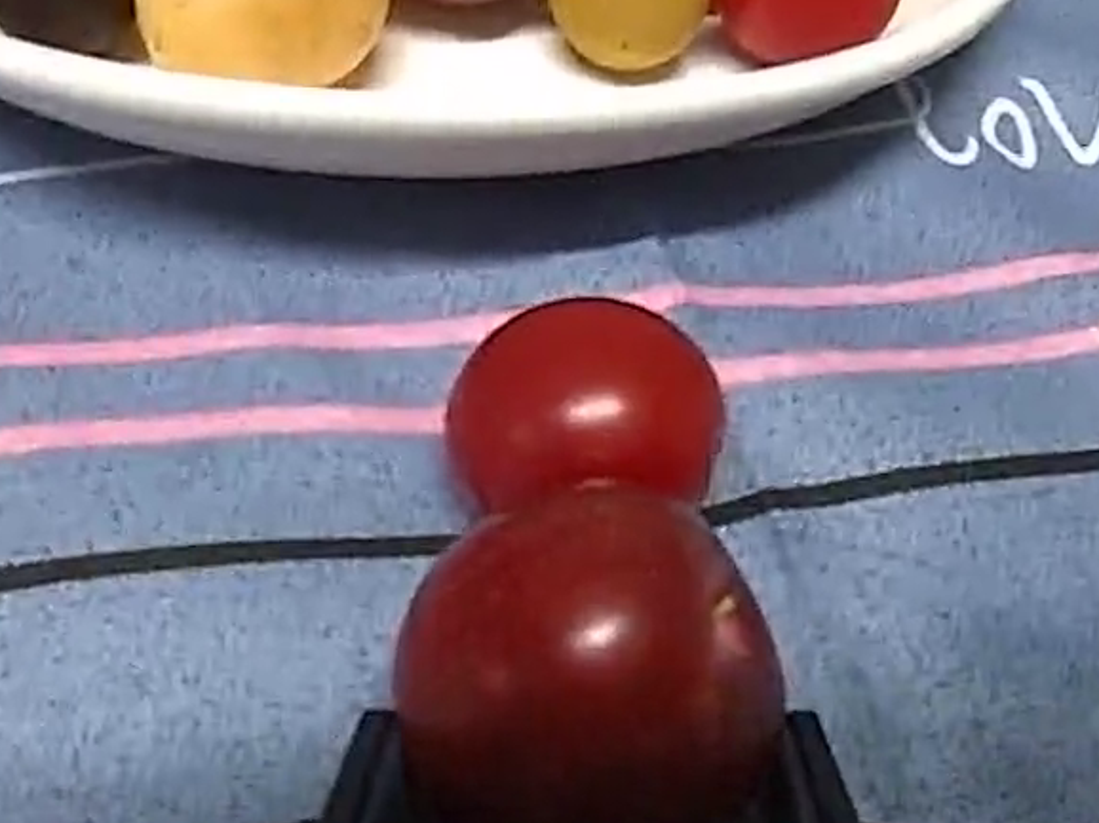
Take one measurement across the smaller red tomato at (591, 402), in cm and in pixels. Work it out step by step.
Physical size ≈ 3.2 cm
Edges: (444, 411), (723, 395)
Apparent size = √((723 - 444)² + (411 - 395)²) = 279 px
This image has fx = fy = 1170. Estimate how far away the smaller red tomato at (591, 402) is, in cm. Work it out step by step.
Distance = focal length × physical size / apparent size = 1170 × 3.2 / 279 = 13.4 cm
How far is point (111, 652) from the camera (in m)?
0.13
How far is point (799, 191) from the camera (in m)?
0.19
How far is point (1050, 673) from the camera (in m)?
0.14
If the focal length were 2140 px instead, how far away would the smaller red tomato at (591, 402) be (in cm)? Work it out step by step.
Distance = focal length × physical size / apparent size = 2140 × 3.2 / 279 = 24.5 cm
